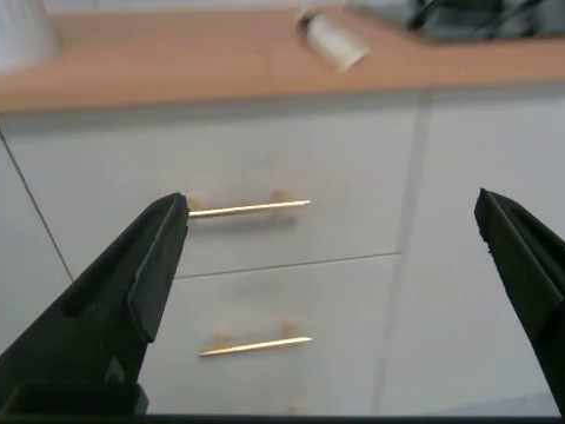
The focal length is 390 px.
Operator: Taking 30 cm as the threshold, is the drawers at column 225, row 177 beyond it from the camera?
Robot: Yes
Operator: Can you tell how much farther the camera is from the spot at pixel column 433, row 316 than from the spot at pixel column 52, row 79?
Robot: 27 cm
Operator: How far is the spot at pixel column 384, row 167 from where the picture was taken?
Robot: 47 cm
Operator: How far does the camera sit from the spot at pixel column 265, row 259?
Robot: 52 cm
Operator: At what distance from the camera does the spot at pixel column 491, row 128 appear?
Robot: 46 cm
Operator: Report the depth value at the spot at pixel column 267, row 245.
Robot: 51 cm
